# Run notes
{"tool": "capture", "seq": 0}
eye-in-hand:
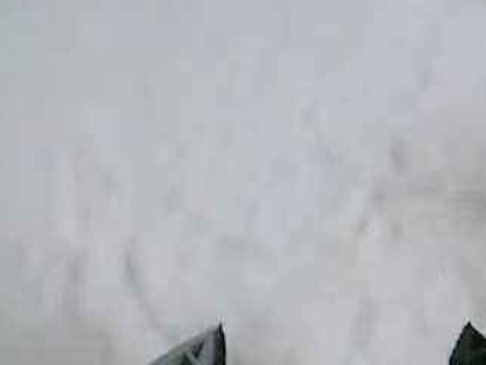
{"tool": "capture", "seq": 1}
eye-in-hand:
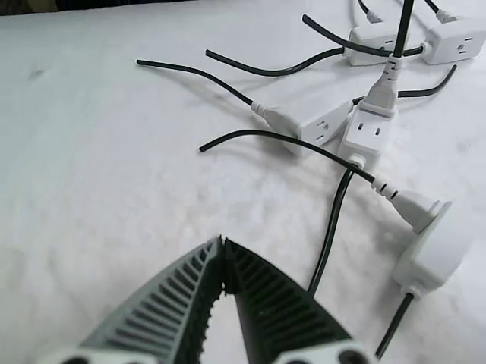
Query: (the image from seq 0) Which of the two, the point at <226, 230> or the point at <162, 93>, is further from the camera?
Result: the point at <162, 93>
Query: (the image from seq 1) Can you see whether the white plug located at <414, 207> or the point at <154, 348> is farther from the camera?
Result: the white plug located at <414, 207>
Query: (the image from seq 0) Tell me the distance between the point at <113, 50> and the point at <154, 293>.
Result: 10.7 centimeters
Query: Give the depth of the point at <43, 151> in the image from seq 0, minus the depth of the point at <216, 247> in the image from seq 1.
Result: 13.9 centimeters
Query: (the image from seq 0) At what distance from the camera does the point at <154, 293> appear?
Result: 21.7 centimeters
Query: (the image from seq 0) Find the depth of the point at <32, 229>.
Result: 24.0 centimeters
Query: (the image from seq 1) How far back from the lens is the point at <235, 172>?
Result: 23.8 centimeters
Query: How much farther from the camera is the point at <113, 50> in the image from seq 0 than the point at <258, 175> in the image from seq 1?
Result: 3.9 centimeters
